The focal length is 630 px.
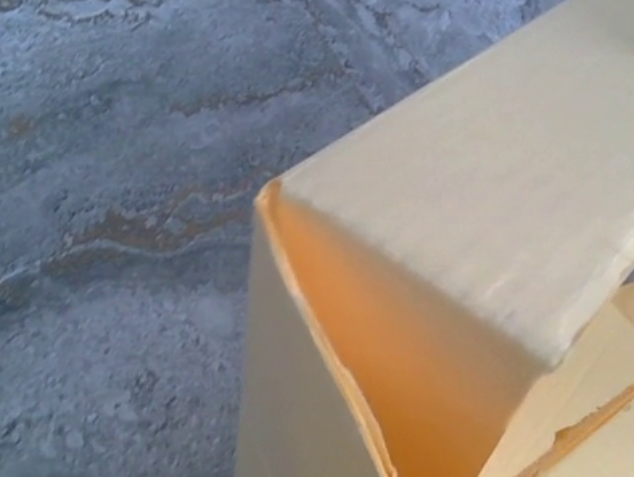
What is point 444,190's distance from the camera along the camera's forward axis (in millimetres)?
72

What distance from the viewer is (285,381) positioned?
0.08 m

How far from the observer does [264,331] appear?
8.5 centimetres

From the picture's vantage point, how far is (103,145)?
0.19 meters

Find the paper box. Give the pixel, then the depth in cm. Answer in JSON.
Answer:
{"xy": [472, 229], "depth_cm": 6.8}

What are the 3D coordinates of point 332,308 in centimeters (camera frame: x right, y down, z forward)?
(0.2, 0.8, 7.4)

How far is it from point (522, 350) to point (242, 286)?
12.9 centimetres

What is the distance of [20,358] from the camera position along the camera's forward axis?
0.15 metres

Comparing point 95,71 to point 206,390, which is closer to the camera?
point 206,390

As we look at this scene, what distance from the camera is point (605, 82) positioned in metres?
0.09

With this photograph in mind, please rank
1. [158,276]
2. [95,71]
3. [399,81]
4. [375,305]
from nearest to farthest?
[375,305] → [158,276] → [95,71] → [399,81]

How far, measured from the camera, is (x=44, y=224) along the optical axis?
0.552ft

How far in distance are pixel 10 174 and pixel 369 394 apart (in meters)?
0.14

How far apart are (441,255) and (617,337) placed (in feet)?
0.60

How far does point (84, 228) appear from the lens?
0.17 meters

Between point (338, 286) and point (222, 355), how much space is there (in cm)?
10.4

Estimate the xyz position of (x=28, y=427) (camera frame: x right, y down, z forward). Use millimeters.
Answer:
(-65, 43, 142)

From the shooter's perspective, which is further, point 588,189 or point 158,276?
point 158,276
